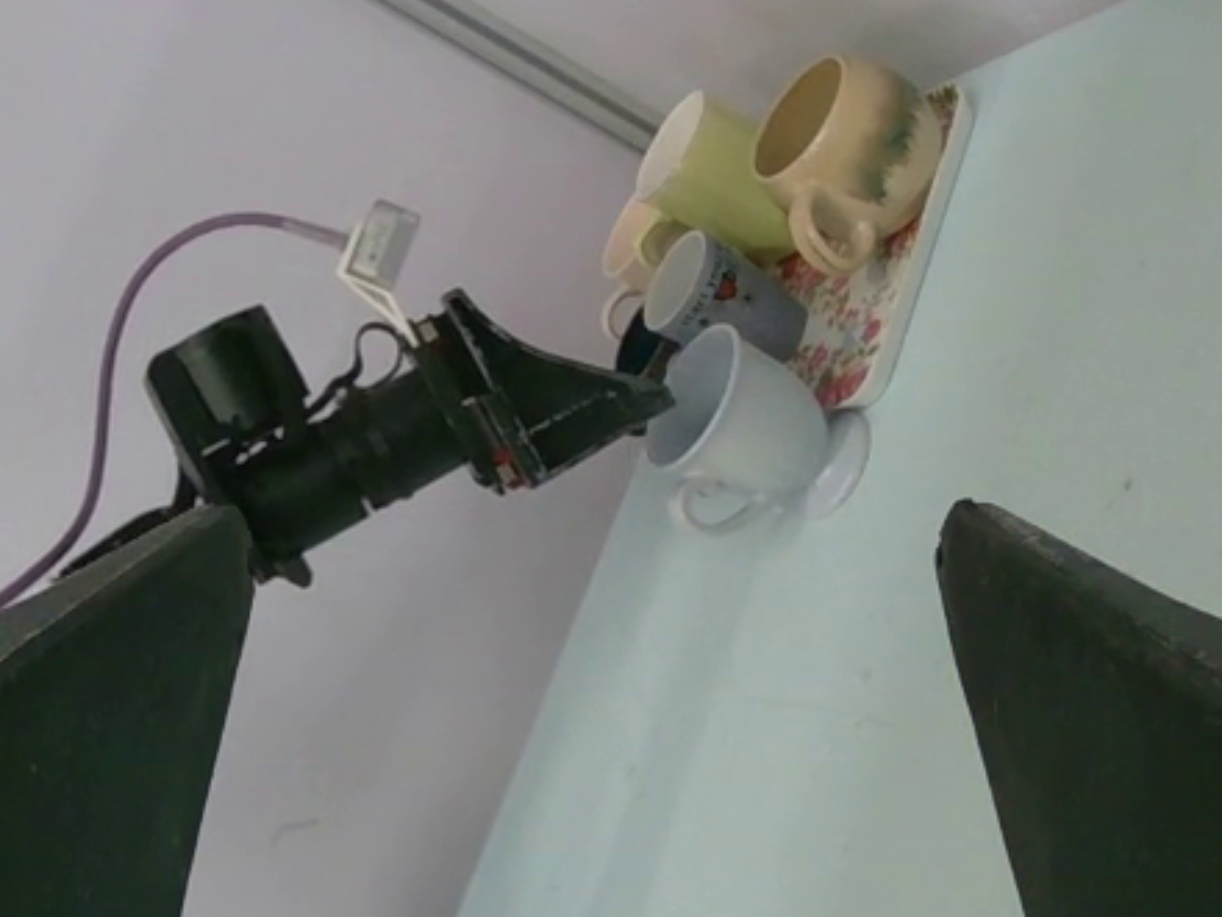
(1) Could you tell me whether the mug at (854, 134) would fit into a gap 60 millimeters wide?
Solution: Nope.
(2) What distance separates the white cup at (748, 443) from the camera? Give it in mm. Tell me briefly.
Solution: Approximately 629 millimeters.
